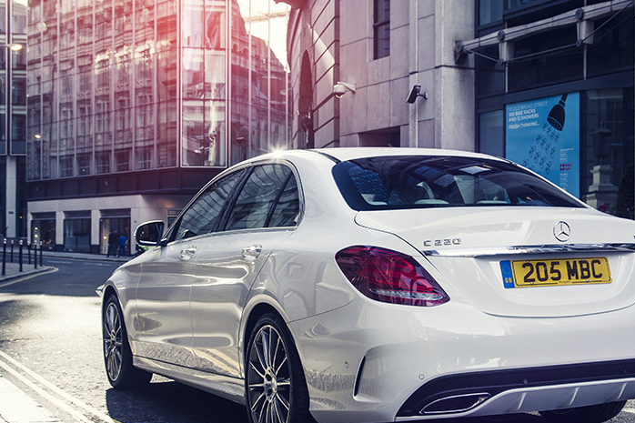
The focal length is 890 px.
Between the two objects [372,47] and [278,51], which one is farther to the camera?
[278,51]

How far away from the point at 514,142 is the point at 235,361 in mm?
14488

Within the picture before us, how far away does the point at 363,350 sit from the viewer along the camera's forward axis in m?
3.75

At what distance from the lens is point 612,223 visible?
4.15 meters

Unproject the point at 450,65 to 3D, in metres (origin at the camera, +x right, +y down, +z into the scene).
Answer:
(2.94, -3.21, 19.58)

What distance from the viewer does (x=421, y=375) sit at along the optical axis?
3676mm

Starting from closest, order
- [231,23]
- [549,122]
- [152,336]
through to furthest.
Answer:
[152,336] → [549,122] → [231,23]

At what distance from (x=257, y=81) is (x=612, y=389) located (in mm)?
57318

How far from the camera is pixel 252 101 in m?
59.7

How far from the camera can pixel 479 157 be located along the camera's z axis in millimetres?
5147

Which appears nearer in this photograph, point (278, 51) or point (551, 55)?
point (551, 55)

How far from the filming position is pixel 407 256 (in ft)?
12.5

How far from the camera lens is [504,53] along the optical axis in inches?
718

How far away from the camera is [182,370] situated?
18.3ft

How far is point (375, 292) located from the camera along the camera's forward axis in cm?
377

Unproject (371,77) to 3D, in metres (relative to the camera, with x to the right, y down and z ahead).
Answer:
(1.38, -3.42, 22.71)

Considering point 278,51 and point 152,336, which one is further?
point 278,51

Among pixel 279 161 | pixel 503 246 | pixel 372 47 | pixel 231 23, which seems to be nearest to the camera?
pixel 503 246

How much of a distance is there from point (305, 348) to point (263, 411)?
0.63 m

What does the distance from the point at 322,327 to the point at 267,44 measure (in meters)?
58.5

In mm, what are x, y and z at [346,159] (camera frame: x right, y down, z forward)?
(154, -279, 4787)

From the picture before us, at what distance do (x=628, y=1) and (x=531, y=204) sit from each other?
11.9 meters

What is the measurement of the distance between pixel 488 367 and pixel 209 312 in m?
1.95
